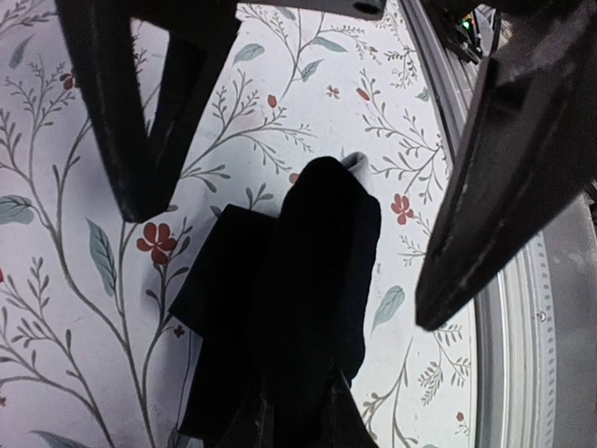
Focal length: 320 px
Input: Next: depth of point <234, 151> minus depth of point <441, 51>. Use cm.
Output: roughly -14.8 cm
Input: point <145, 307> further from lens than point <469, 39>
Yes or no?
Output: no
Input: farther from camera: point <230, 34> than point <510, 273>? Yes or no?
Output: no
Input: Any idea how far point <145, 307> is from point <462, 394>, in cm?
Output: roughly 18.4 cm
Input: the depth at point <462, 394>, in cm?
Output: roughly 15.8 cm
